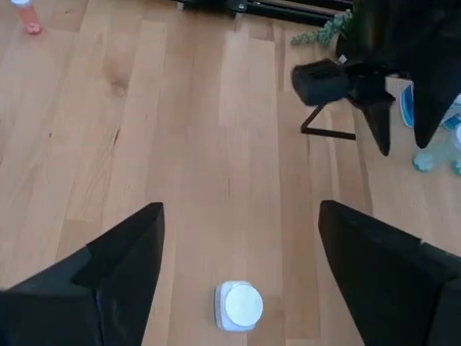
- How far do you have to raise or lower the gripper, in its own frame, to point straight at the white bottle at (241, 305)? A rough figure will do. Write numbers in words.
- Nineteen centimetres down
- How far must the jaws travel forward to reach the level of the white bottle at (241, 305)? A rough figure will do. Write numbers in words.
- Sixteen centimetres
